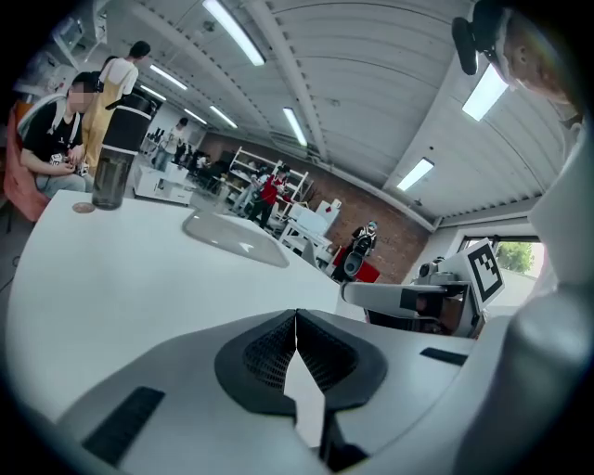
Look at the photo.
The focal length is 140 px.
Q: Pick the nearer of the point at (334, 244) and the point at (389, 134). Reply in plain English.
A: The point at (389, 134) sits closer.
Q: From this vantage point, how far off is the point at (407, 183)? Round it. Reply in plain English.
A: 2.1 metres or so.
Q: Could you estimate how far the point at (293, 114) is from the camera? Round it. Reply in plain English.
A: I'd say 2.2 metres.
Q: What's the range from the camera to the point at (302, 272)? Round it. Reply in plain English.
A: I'd estimate 0.5 metres.
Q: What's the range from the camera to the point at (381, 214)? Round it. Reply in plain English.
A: Maybe 3.6 metres.
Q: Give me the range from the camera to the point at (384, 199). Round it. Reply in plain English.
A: I'd say 3.4 metres.
